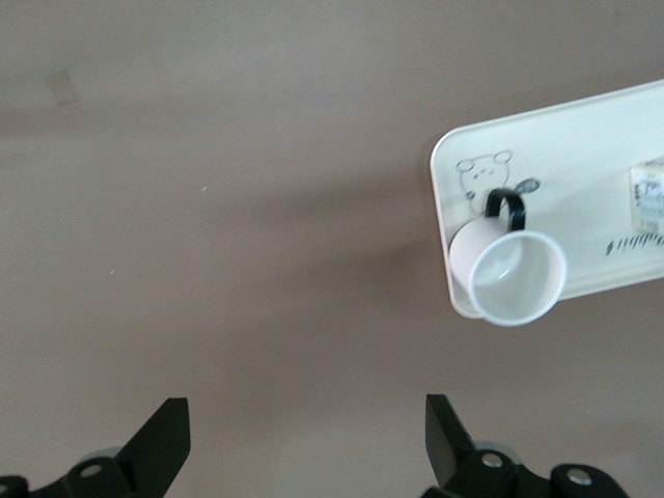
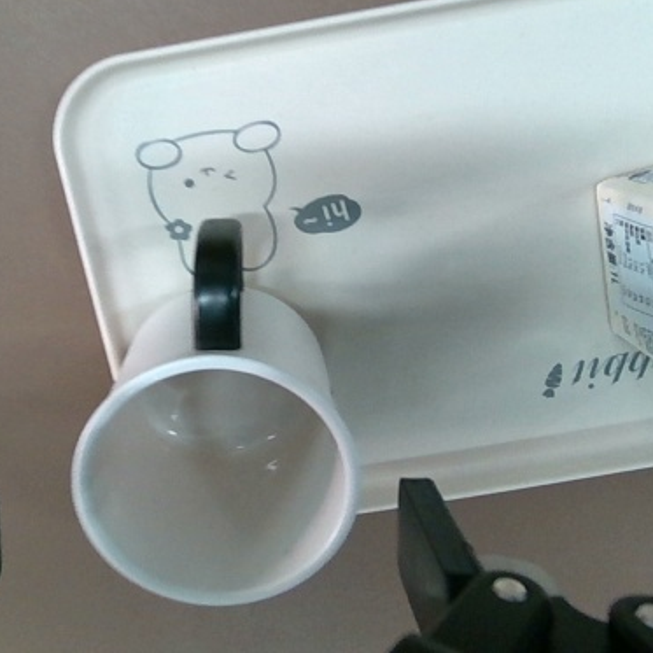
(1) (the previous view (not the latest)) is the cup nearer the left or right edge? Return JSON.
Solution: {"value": "right"}
